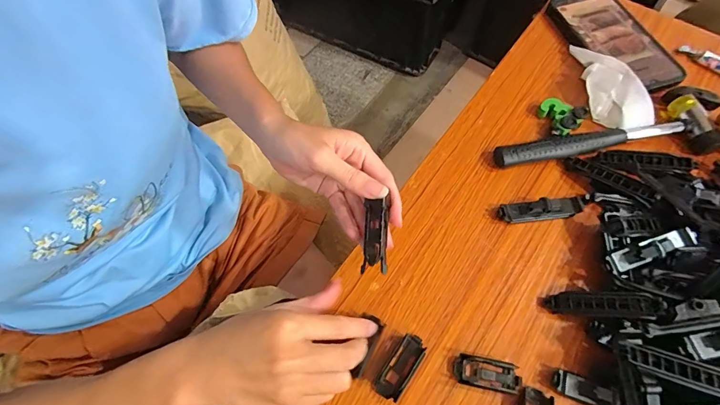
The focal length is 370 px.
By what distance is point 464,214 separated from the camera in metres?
0.35

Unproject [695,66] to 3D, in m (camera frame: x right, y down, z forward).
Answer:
(0.386, -0.157, 0.426)

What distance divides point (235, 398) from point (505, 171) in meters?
0.30

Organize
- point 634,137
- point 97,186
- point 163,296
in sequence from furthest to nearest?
point 163,296, point 634,137, point 97,186

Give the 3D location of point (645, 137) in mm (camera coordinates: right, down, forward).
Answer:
(287, -65, 372)

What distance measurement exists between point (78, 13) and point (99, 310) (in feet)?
1.04

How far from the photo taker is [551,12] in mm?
454

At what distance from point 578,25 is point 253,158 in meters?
0.55

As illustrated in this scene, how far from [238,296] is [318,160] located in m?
0.18

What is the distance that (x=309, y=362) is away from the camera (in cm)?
23.8

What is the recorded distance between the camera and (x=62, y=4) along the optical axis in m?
0.20

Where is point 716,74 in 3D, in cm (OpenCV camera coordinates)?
(40.2, -14.5, 41.8)

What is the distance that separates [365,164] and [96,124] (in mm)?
186

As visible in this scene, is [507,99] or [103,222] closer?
[103,222]

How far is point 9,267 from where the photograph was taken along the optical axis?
0.25 m

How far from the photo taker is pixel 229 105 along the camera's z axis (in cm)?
35.3

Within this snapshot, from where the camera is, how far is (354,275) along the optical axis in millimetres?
320

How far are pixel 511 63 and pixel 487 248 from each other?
226 millimetres

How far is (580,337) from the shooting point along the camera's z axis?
0.982 feet

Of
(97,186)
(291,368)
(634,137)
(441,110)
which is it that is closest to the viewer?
(291,368)

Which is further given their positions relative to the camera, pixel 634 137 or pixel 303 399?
pixel 634 137

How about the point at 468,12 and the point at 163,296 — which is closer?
the point at 163,296

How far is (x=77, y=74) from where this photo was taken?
8.63 inches
